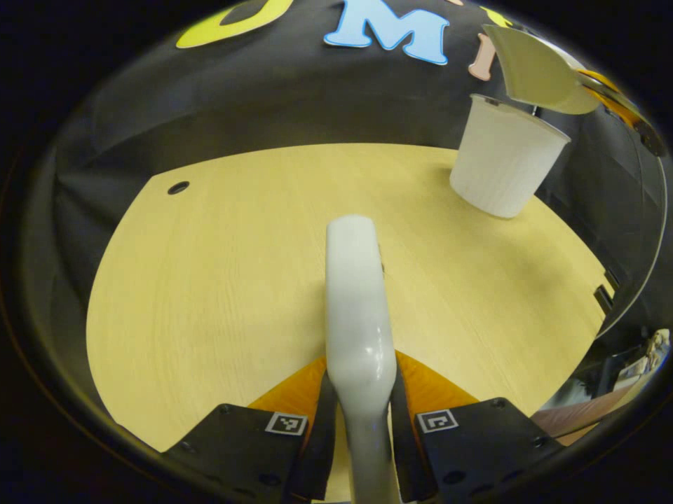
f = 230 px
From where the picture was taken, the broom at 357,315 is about 11.4 cm away.
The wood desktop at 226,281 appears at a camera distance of 24.7 cm.
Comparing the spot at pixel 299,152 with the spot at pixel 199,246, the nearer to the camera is the spot at pixel 199,246.
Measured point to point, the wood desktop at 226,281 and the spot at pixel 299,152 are 41.0 cm apart.
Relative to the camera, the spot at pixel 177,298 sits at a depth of 22.4 cm.
